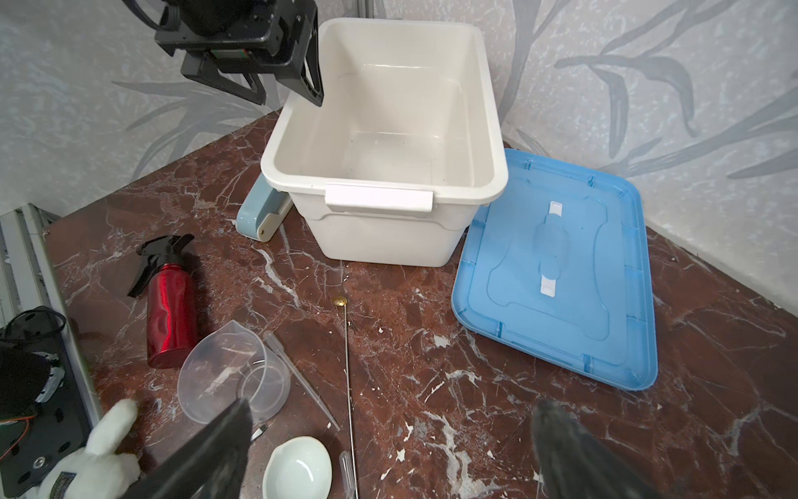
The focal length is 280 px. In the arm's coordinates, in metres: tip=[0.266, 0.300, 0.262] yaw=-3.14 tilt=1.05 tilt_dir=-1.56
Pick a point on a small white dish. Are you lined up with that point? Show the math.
Small white dish: pixel (297, 477)
Where the gripper would land if lowered vertically: (389, 439)
Offset right in the image ≈ -0.091 m
Offset up in the image ≈ -0.029 m
Image right, in the arm's axes = (cos(yaw), sin(yaw)) = (cos(-3.14), sin(-3.14)) = (-1.000, -0.002)
Image up, in the arm's axes = (-sin(yaw), cos(yaw)) = (0.002, -1.000)
Move = offset right × image right + offset up × image up = -0.091 × (-1.000, -0.002) + (-0.029) × (0.002, -1.000) = (0.091, 0.029) m
Target = tip + move = (0.266, 0.300) + (0.091, 0.029) = (0.357, 0.329) m
Distance to move = √(0.091² + 0.029²) = 0.096 m
Lined up (within 0.02 m)? 0.096 ≥ 0.02, so no
